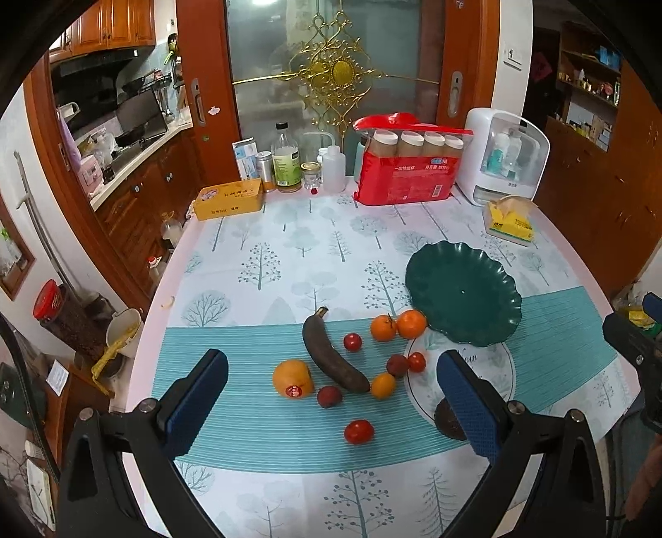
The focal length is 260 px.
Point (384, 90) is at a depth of 0.57 m.
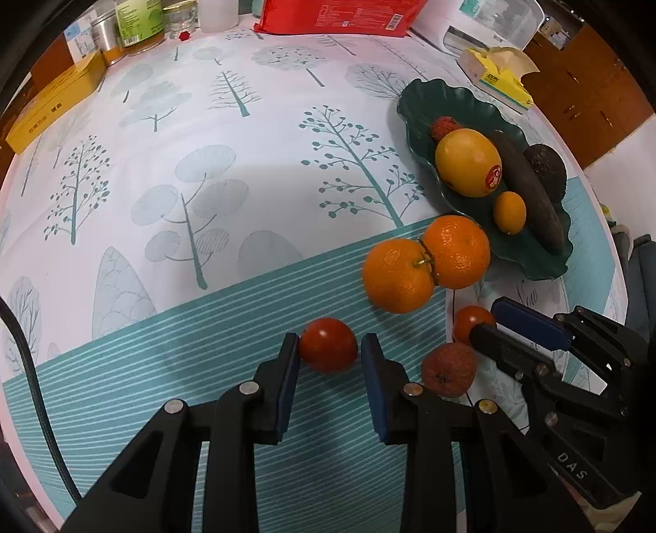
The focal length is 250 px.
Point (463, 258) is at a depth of 0.13 m.
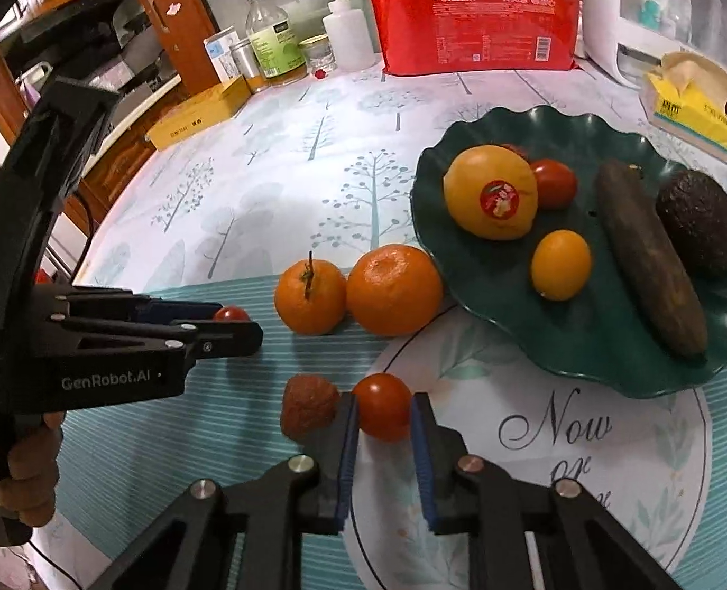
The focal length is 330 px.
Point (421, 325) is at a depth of 0.15 m.
